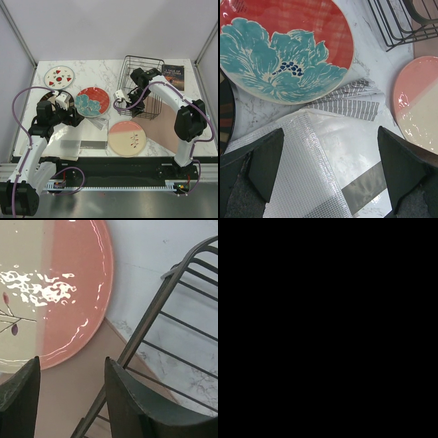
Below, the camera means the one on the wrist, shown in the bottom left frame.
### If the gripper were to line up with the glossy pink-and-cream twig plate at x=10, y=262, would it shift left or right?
Left!

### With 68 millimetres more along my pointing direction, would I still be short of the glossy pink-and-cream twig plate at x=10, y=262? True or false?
true

